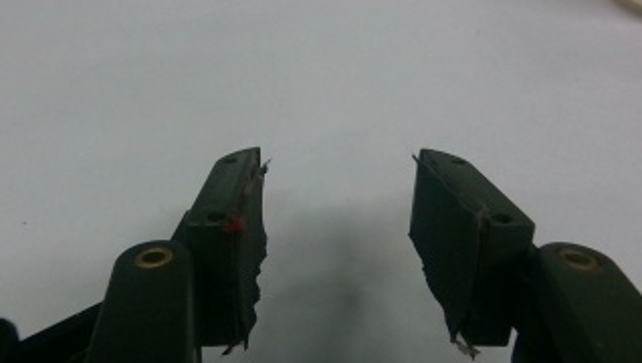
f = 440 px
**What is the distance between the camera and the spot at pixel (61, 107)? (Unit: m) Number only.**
0.162

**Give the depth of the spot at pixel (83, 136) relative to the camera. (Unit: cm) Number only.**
15.4

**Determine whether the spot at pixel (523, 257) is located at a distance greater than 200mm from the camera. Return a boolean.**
False

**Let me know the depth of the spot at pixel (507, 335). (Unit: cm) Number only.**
7.8

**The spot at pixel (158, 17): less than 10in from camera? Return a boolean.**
True

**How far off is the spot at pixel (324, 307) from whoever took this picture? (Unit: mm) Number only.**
120

